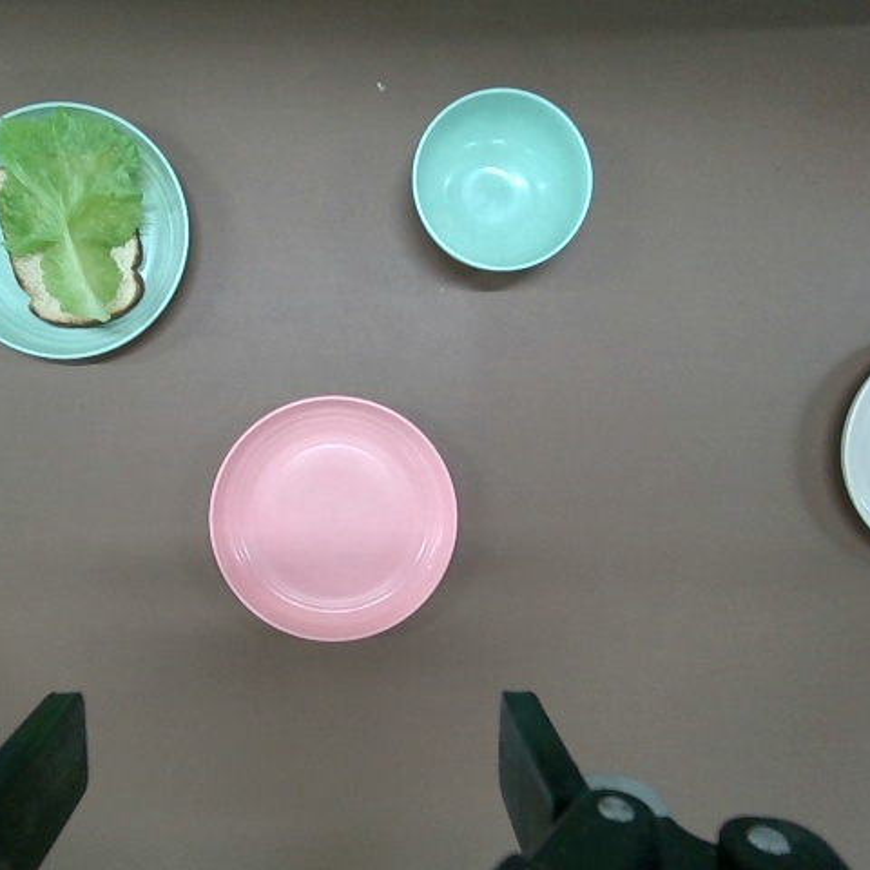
To be level with the pink plate located at (330, 512), the gripper must still advance 413 mm.
To line the gripper up with the pink plate located at (330, 512), it needs to move 3 mm to the right.
